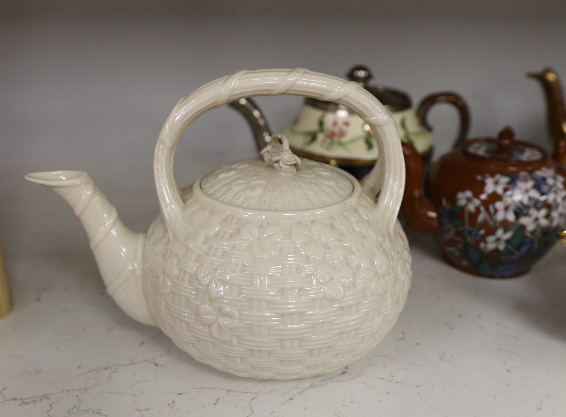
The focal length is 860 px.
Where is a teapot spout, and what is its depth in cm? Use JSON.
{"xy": [104, 239], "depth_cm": 52.3}
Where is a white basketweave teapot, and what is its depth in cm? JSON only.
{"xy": [261, 244], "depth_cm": 48.4}
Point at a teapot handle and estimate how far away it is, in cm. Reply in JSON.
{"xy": [275, 88], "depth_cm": 49.4}
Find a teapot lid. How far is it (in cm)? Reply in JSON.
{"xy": [277, 181], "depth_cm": 51.1}
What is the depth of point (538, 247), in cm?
63.3
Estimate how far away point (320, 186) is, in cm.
51.3
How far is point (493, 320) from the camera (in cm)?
60.9
